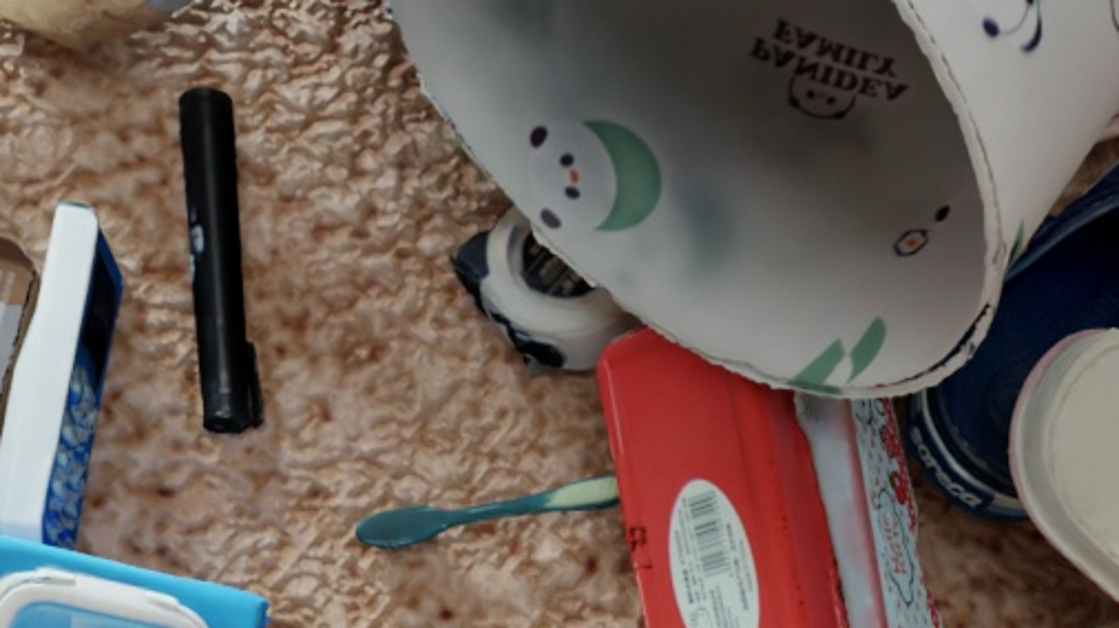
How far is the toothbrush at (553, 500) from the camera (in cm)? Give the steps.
Edge pixels: (356, 535), (618, 486)
Physical size across the view: about 9.9 cm
Size in pixels = sqrt((618 - 356)^2 + (535 - 486)^2) = 267 px
Focal length: about 2030 px
Distance from the camera = focal length * physical size / size in pixels = 2030 * 9.9 / 267 = 75.3 cm
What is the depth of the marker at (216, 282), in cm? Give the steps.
Edge pixels: (205, 88), (233, 435)
Physical size across the view: about 12.7 cm
Size in pixels = sqrt((233 - 205)^2 + (435 - 88)^2) = 348 px
Distance from the camera = focal length * physical size / size in pixels = 2030 * 12.7 / 348 = 74.1 cm
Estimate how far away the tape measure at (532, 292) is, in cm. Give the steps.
Edge pixels: (468, 238), (596, 363)
Physical size across the view: about 6.6 cm
Size in pixels = sqrt((596 - 468)^2 + (363 - 238)^2) = 179 px
Distance from the camera = focal length * physical size / size in pixels = 2030 * 6.6 / 179 = 74.8 cm
